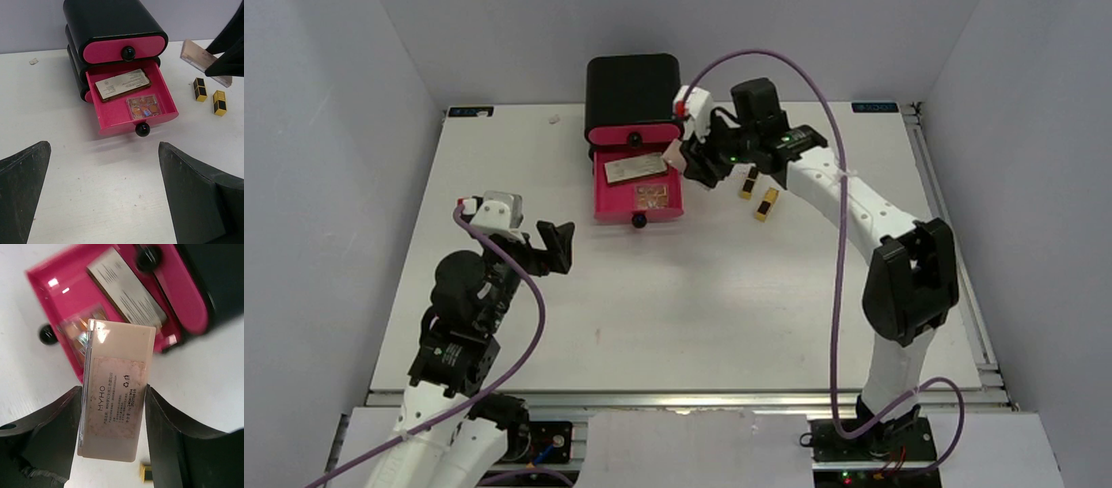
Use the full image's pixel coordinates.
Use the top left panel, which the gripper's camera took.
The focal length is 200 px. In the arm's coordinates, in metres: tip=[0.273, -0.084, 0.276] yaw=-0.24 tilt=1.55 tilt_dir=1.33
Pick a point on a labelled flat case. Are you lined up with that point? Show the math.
Labelled flat case: pixel (122, 84)
Spot straight below the gripper: (92, 223)
Error right in the image ≈ 0.047 m
Error up in the image ≈ 0.272 m
Image right, in the arm's axes = (cos(yaw), sin(yaw)) = (cos(-0.24), sin(-0.24)) = (0.971, -0.238)
Image up, in the arm's axes = (-sin(yaw), cos(yaw)) = (0.238, 0.971)
Move = error right × image right + error up × image up = 0.047 × (0.971, -0.238) + 0.272 × (0.238, 0.971) = (0.110, 0.253) m
New position = tip + move = (0.273, -0.084) + (0.110, 0.253) = (0.383, 0.169) m
Distance to move = √(0.110² + 0.253²) = 0.276 m
Lined up (within 0.02 m)? 0.276 ≥ 0.02, so no
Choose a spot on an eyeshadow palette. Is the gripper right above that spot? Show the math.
Eyeshadow palette: pixel (144, 106)
Spot straight below the gripper: (92, 223)
Error right in the image ≈ 0.098 m
Error up in the image ≈ 0.225 m
Image right, in the arm's axes = (cos(yaw), sin(yaw)) = (cos(-0.24), sin(-0.24)) = (0.971, -0.238)
Image up, in the arm's axes = (-sin(yaw), cos(yaw)) = (0.238, 0.971)
Move = error right × image right + error up × image up = 0.098 × (0.971, -0.238) + 0.225 × (0.238, 0.971) = (0.149, 0.195) m
New position = tip + move = (0.273, -0.084) + (0.149, 0.195) = (0.422, 0.111) m
Distance to move = √(0.149² + 0.195²) = 0.245 m
Lined up (within 0.02 m)? 0.245 ≥ 0.02, so no
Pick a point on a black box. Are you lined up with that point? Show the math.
Black box: pixel (105, 17)
Spot straight below the gripper: (92, 223)
Error right in the image ≈ -0.003 m
Error up in the image ≈ 0.354 m
Image right, in the arm's axes = (cos(yaw), sin(yaw)) = (cos(-0.24), sin(-0.24)) = (0.971, -0.238)
Image up, in the arm's axes = (-sin(yaw), cos(yaw)) = (0.238, 0.971)
Move = error right × image right + error up × image up = -0.003 × (0.971, -0.238) + 0.354 × (0.238, 0.971) = (0.081, 0.344) m
New position = tip + move = (0.273, -0.084) + (0.081, 0.344) = (0.354, 0.260) m
Distance to move = √(0.081² + 0.344²) = 0.353 m
Lined up (within 0.02 m)? 0.353 ≥ 0.02, so no
